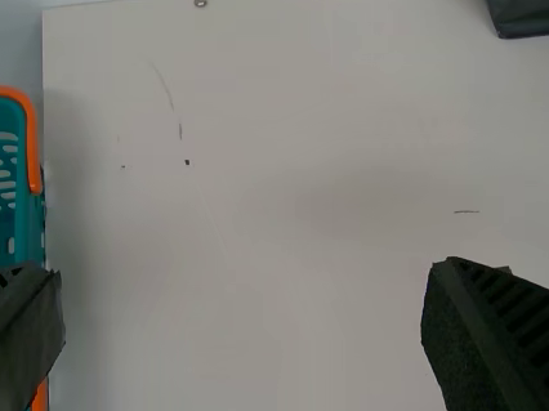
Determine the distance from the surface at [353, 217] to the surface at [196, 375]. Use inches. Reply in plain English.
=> distance from the surface at [353, 217] to the surface at [196, 375] is roughly 7.4 inches
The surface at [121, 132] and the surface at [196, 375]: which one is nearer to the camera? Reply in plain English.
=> The nearer to the camera, of the surface at [121, 132] and the surface at [196, 375], is the surface at [196, 375].
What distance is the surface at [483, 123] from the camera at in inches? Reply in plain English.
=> Relative to the camera, the surface at [483, 123] sits at a depth of 19.7 inches.
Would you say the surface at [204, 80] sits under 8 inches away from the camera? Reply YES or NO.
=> NO
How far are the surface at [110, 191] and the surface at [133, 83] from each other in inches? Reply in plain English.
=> Measured point to point, the surface at [110, 191] and the surface at [133, 83] are 4.9 inches apart.
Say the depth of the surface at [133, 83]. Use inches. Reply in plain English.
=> From the look of it, the surface at [133, 83] is 20.0 inches from the camera.
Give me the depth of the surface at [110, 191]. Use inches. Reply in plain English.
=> The surface at [110, 191] sits 17.7 inches from the camera.
